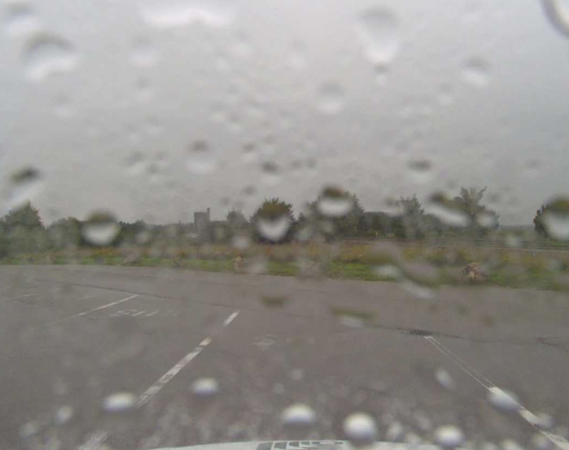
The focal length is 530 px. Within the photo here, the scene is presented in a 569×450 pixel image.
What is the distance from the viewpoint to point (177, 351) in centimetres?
774

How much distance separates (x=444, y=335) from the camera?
8669 mm

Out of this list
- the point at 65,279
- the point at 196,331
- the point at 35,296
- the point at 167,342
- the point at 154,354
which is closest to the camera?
the point at 154,354

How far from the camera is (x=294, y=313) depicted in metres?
11.4

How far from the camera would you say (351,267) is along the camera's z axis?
811 inches

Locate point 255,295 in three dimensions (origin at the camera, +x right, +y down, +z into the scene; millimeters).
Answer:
(-806, 1984, 15111)

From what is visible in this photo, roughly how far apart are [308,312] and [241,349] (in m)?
3.99

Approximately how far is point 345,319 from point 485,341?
3.24 meters

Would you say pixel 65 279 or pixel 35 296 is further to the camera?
pixel 65 279

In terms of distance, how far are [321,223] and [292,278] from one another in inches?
1408

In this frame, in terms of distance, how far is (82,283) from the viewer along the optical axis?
20806 mm

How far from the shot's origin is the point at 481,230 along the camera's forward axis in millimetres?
64364

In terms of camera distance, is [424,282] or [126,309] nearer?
[126,309]

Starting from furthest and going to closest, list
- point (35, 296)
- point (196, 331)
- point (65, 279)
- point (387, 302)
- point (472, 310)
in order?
point (65, 279), point (35, 296), point (387, 302), point (472, 310), point (196, 331)

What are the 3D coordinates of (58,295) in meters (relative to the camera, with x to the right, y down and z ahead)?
(-6.86, 2.12, 16.18)

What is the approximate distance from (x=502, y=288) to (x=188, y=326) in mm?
8706

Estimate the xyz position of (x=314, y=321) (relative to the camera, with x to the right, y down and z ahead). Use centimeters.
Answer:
(60, 184, 1006)

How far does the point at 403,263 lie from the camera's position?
801 inches

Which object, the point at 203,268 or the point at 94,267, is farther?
the point at 94,267

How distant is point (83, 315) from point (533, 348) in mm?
9128

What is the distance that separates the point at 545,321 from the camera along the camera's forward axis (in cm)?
922

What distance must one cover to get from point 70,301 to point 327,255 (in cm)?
1546

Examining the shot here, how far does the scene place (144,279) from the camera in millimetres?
22045
